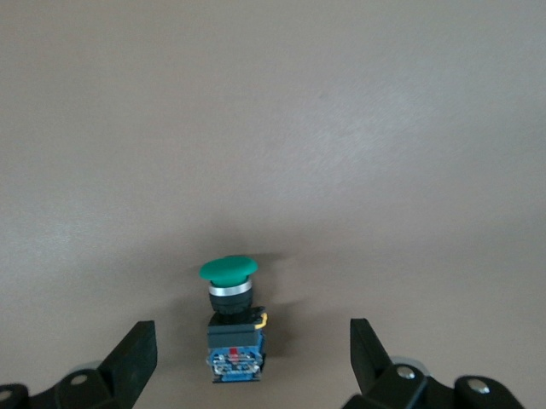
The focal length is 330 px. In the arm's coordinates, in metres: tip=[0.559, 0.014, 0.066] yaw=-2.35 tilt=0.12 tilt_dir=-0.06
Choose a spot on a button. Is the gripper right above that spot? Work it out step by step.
Button: at (233, 323)
Where the gripper would land: (267, 287)
Offset right in the image ≈ -0.020 m
Offset up in the image ≈ -0.017 m
Image right, in the arm's axes = (cos(yaw), sin(yaw)) = (cos(-2.35), sin(-2.35)) = (-0.703, -0.711)
Image up, in the arm's axes = (-sin(yaw), cos(yaw)) = (0.711, -0.703)
Move = offset right × image right + offset up × image up = -0.020 × (-0.703, -0.711) + (-0.017) × (0.711, -0.703) = (0.002, 0.026) m
New position = tip + move = (0.559, 0.014) + (0.002, 0.026) = (0.561, 0.040) m
Length of the move = √(0.002² + 0.026²) = 0.026 m
Lined up (within 0.02 m)? 0.026 ≥ 0.02, so no
